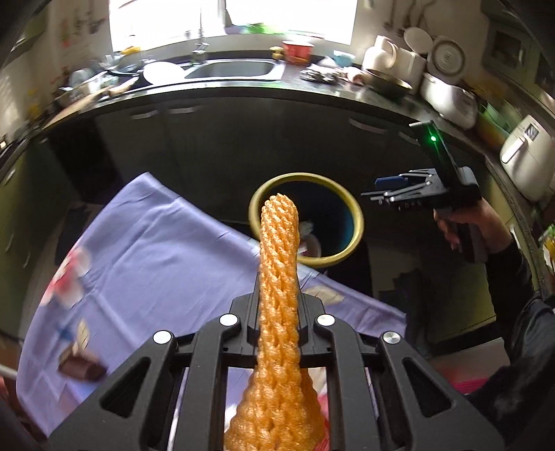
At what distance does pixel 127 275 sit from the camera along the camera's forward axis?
10.69 inches

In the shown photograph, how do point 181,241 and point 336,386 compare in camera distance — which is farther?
point 181,241

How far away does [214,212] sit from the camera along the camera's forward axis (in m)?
1.073

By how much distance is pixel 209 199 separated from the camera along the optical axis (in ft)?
3.247

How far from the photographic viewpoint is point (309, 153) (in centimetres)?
72.0

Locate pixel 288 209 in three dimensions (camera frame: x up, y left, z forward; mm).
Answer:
(12, -8, 131)

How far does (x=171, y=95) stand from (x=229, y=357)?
764 mm

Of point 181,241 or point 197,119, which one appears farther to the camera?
point 197,119

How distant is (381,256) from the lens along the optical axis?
1.131 m

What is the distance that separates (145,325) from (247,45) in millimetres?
1217

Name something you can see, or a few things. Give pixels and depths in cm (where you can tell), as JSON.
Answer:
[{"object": "brown wrapped bar", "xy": [82, 368]}, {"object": "orange foam fruit net", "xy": [279, 264]}, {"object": "sink", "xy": [229, 69], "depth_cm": 79.6}, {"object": "lilac flowered cloth", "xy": [139, 250], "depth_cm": 29.8}, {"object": "yellow-rimmed bin", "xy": [350, 205], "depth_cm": 45.0}]

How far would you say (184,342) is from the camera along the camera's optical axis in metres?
0.069

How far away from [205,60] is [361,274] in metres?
1.370

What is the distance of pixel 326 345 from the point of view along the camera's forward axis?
2.69 inches

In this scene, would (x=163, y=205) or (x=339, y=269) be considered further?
(x=339, y=269)

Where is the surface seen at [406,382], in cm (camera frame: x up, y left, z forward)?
(-4.5, -3.8, 4.1)

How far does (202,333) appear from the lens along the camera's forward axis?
2.68 inches

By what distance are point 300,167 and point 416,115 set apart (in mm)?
486
